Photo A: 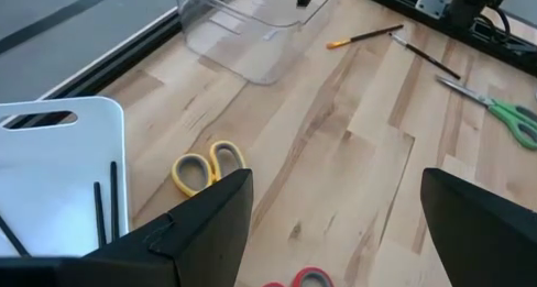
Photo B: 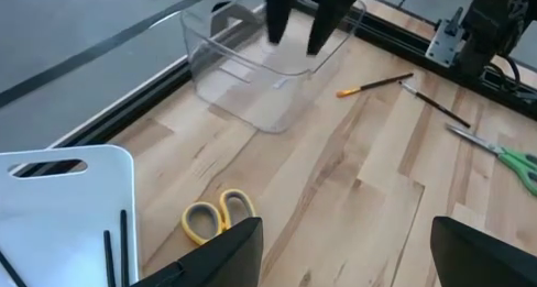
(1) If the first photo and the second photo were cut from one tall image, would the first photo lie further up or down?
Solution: Down
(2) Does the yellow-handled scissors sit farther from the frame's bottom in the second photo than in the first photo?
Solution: No
